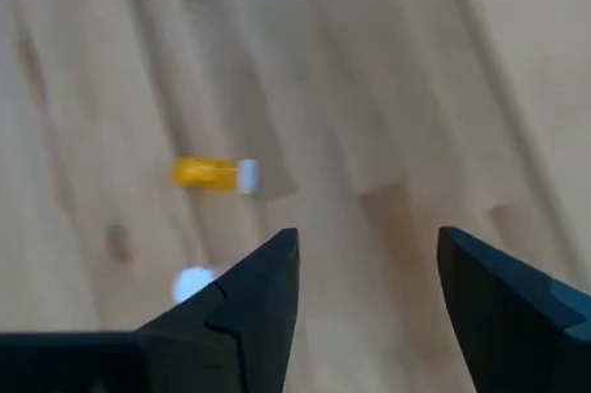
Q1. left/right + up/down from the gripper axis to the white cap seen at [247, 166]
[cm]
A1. Left by 7.9 centimetres / down by 5.3 centimetres.

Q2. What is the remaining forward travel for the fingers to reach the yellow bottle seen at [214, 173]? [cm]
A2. Roughly 21.1 centimetres.

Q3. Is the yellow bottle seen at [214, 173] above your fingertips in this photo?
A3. Yes.

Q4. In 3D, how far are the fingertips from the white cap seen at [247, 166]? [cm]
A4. Roughly 22.9 centimetres.

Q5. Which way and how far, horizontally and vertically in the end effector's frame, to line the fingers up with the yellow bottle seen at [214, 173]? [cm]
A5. Left by 10.7 centimetres / down by 6.1 centimetres.

